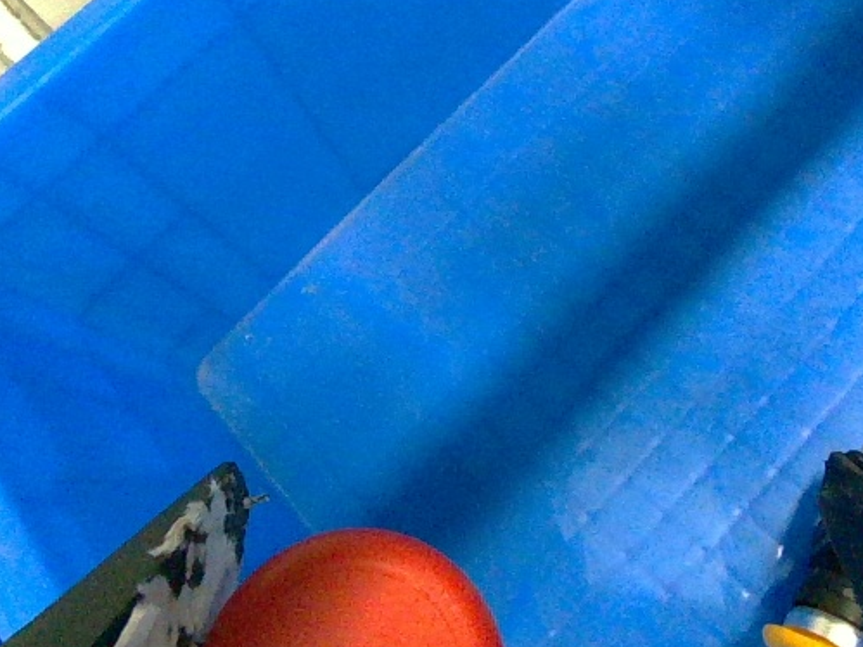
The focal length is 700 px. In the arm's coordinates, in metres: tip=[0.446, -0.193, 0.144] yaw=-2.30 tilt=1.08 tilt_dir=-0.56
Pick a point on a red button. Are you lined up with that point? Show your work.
Red button: pixel (351, 630)
Going straight down, the gripper lands at: (675, 628)
Error right in the image ≈ -0.017 m
Error up in the image ≈ -0.021 m
Image right, in the arm's axes = (cos(yaw), sin(yaw)) = (cos(-2.30), sin(-2.30)) = (-0.666, -0.746)
Image up, in the arm's axes = (-sin(yaw), cos(yaw)) = (0.746, -0.666)
Move = error right × image right + error up × image up = -0.017 × (-0.666, -0.746) + (-0.021) × (0.746, -0.666) = (-0.004, 0.027) m
Goal = tip + move = (0.446, -0.193) + (-0.004, 0.027) = (0.442, -0.166) m
Length of the move = √((-0.004)² + 0.027²) = 0.027 m
Lined up (within 0.02 m)? 0.027 ≥ 0.02, so no
